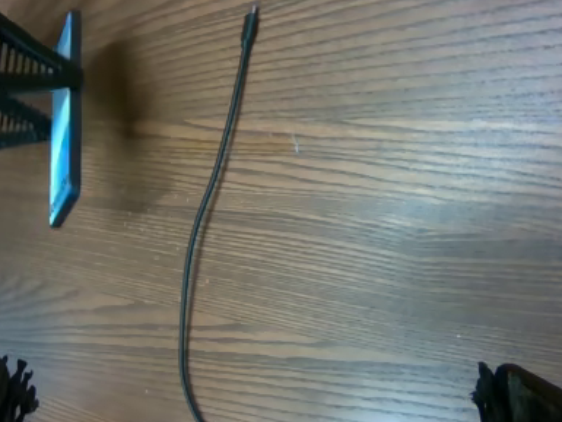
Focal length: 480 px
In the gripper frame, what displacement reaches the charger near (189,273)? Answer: Go 62 millimeters to the left, 144 millimeters down and 273 millimeters forward.
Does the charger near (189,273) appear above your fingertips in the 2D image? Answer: Yes.
